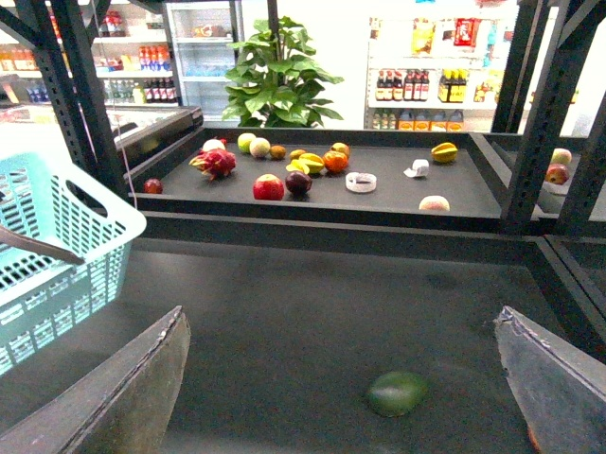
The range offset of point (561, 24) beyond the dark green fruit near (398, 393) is 4.2 inches.
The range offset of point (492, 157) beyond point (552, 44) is 23.4 inches.
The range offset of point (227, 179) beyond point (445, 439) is 31.2 inches.
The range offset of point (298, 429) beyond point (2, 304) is 5.1 inches.
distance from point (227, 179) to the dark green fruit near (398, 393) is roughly 37.8 inches
